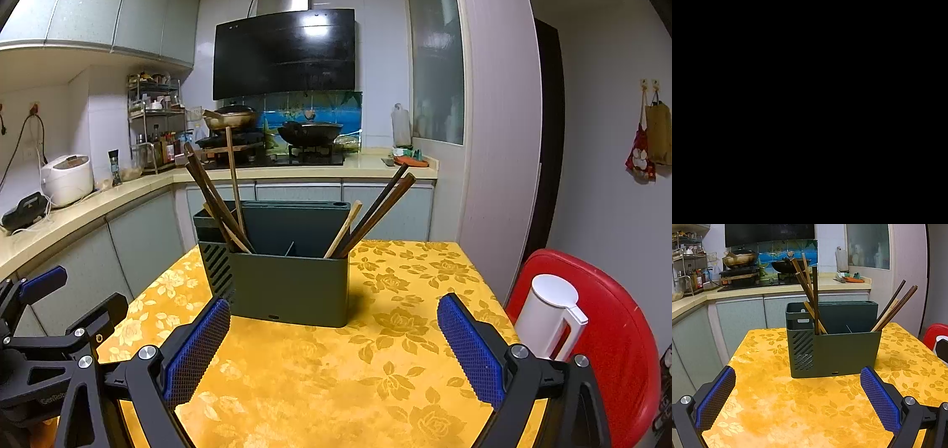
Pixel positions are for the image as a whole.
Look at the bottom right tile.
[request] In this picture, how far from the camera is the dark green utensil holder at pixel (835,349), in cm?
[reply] ~33.1 cm
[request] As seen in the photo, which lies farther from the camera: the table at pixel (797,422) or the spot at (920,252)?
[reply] the spot at (920,252)
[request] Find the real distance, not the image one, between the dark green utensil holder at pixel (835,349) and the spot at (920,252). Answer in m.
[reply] ~0.905 m
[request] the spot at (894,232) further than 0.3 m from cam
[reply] yes
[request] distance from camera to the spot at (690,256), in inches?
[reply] ~35.9 in
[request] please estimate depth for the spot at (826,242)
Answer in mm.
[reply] ~1344 mm
